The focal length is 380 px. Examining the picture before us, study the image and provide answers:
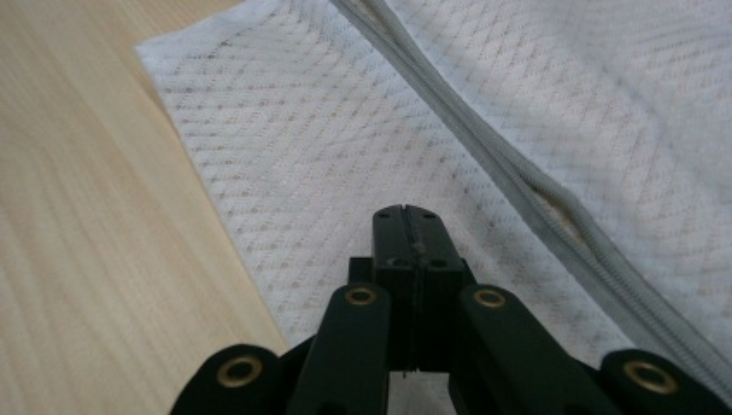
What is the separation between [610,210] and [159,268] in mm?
139

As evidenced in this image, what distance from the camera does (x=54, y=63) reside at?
14.7 cm

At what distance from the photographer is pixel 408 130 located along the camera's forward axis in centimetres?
13.0

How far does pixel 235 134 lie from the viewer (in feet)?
0.43

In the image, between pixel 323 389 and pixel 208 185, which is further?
pixel 208 185

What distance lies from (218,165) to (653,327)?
0.439ft

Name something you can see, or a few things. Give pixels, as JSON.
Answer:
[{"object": "limp mesh bag", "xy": [346, 130]}]

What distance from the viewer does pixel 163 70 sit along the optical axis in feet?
0.47

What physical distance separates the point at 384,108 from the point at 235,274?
7.5 centimetres

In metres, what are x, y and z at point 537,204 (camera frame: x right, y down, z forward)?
(0.054, -0.001, 0.117)

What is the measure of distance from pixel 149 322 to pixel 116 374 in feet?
0.05

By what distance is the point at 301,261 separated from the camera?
112 millimetres

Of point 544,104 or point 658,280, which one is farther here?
point 544,104

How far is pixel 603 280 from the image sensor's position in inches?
4.26

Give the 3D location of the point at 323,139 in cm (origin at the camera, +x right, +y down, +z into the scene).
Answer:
(-1.4, -2.3, 13.0)

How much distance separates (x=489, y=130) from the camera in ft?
0.42

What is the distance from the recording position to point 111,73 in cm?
14.4

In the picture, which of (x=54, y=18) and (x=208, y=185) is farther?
(x=54, y=18)
